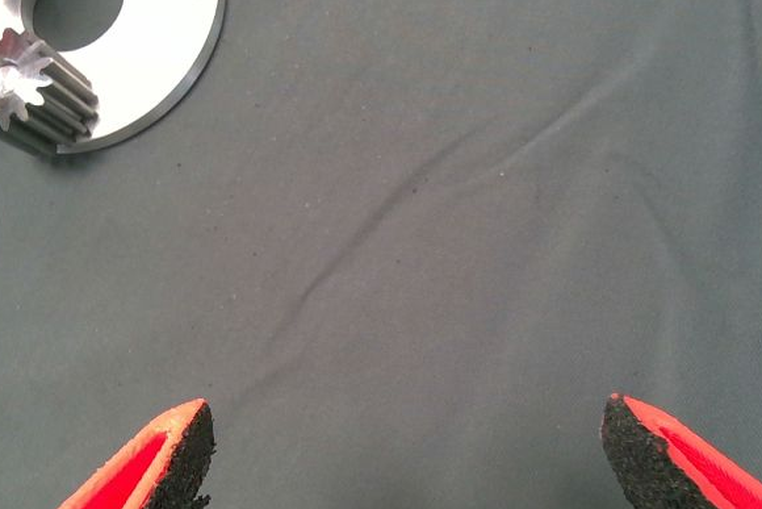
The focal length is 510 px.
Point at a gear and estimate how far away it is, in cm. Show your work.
Location: (40, 99)
Edge pixels: (6, 138), (51, 48)
Apparent size = √((51 - 6)² + (138 - 48)²) = 101 px
True size ≈ 3.9 cm
Depth = focal length · true size / apparent size = 510 · 3.9 / 101 = 19.7 cm
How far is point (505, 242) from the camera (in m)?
0.196
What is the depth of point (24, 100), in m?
0.187
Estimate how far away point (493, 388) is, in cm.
18.9
